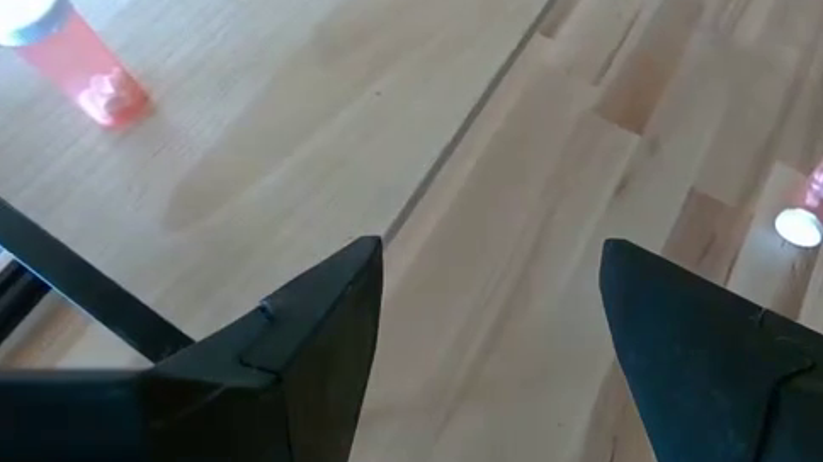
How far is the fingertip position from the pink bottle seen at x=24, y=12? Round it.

Roughly 17 cm

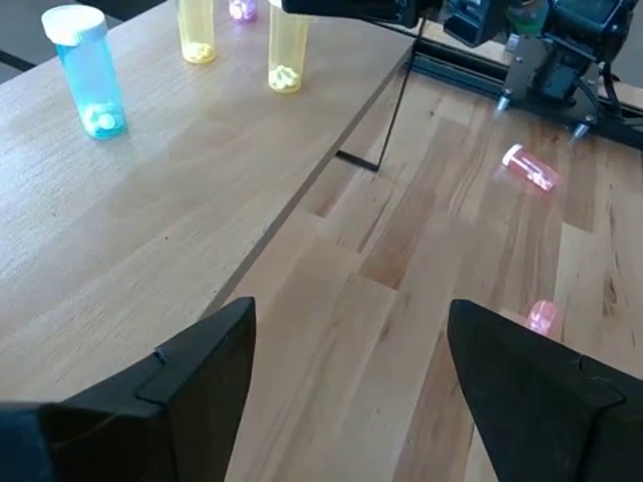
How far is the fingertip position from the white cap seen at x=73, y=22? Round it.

Roughly 19 cm

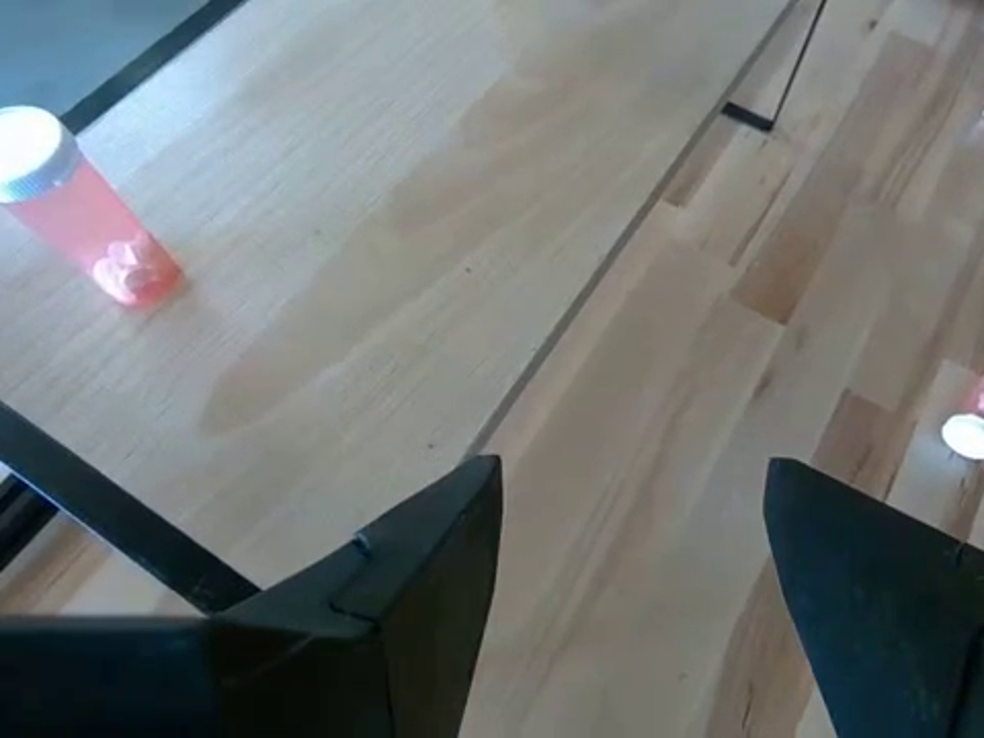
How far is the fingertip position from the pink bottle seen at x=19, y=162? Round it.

Roughly 18 cm

